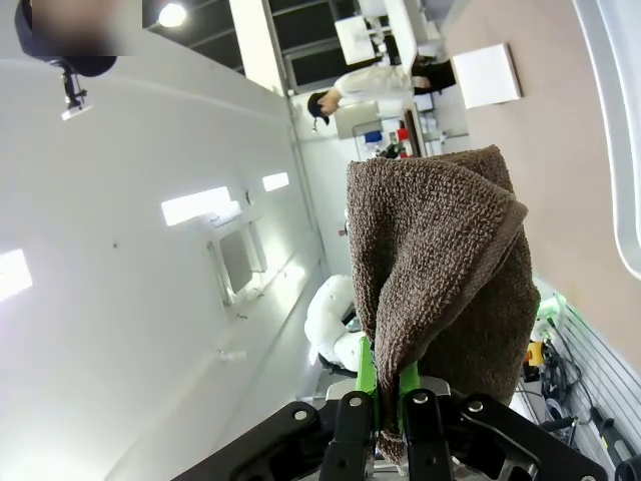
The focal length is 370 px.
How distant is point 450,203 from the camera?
10.1cm

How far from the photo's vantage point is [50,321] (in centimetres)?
134.0

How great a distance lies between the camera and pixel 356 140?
5.45 meters

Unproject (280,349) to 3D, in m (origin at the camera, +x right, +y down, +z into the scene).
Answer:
(-0.344, 0.987, 3.594)

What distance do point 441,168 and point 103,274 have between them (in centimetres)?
199.5

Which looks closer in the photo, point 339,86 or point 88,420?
point 88,420

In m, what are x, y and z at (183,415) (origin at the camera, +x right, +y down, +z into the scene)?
(-0.837, 1.045, 2.074)

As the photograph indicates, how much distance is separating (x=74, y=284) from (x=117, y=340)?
39.4 centimetres

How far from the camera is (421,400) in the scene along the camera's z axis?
0.10m

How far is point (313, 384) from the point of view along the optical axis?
13.893ft

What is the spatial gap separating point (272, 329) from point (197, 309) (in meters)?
1.24

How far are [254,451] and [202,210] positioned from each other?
9.361 feet

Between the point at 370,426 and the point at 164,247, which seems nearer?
the point at 370,426

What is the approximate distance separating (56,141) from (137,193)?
0.67m

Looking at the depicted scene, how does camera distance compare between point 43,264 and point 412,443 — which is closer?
point 412,443

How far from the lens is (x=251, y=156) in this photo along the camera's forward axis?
3.83 meters

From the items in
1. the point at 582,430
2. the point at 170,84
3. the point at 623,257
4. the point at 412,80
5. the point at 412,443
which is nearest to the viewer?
the point at 412,443

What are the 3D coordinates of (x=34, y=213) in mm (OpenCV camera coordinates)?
(-1302, -174, 1341)

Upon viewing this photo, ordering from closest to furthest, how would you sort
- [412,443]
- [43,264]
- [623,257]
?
[412,443]
[623,257]
[43,264]

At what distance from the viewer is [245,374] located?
291.0cm

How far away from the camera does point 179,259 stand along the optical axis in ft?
7.84

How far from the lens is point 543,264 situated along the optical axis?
23.94 inches

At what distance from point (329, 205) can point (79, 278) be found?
411.6cm
